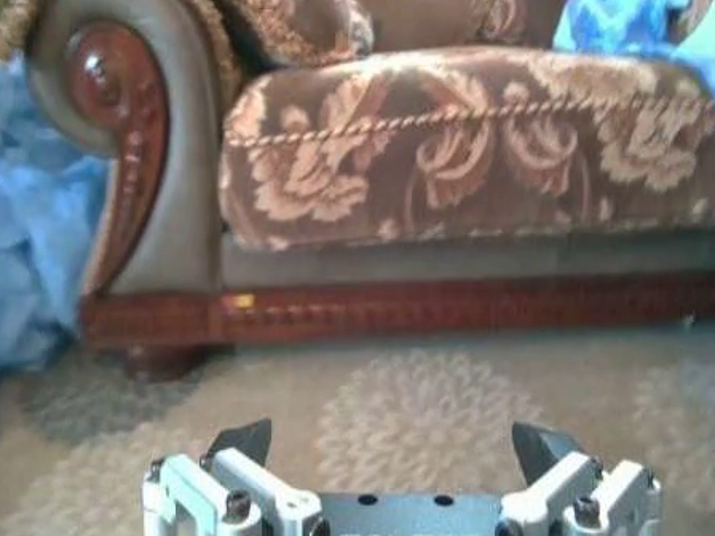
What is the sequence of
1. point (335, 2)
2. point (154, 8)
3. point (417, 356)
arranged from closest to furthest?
point (154, 8)
point (335, 2)
point (417, 356)

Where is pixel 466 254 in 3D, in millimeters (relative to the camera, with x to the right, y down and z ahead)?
(218, -21, 1030)

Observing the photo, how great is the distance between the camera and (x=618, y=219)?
36.82 inches

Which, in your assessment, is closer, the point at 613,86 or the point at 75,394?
the point at 613,86

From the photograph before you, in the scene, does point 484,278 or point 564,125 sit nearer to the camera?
point 564,125

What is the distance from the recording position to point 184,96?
884mm

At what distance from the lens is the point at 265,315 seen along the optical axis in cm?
102.1

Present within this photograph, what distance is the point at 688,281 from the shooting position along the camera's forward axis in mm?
1093

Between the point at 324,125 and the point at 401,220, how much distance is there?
18.0 cm

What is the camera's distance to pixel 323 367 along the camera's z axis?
1.124 m

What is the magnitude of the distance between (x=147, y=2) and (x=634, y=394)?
1.071 m

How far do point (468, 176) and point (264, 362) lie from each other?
53.2 cm

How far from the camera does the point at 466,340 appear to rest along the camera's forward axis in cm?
120.0

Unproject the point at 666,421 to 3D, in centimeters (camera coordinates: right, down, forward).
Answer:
(60.7, 22.7, 100.2)

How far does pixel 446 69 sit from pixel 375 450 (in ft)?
1.740

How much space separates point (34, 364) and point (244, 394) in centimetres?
44.8

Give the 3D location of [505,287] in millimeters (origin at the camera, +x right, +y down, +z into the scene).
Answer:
(304, 30, 1063)

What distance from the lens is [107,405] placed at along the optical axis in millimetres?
1020

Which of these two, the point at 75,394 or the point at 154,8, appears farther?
the point at 75,394

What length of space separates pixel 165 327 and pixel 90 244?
22.4 centimetres

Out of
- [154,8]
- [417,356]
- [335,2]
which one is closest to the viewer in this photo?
[154,8]

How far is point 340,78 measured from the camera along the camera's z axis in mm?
905

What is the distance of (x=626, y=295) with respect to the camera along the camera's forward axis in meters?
1.086
